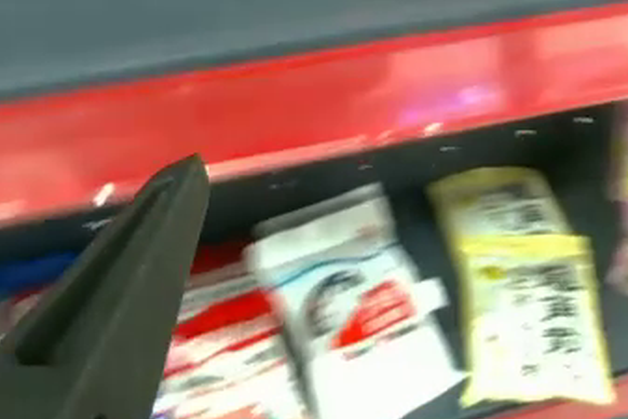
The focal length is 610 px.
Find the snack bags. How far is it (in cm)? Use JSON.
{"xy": [524, 291], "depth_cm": 61.3}
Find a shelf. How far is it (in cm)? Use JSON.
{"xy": [364, 67], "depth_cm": 22.7}
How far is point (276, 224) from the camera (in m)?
0.66
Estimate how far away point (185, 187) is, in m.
0.11
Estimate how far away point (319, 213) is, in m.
0.66
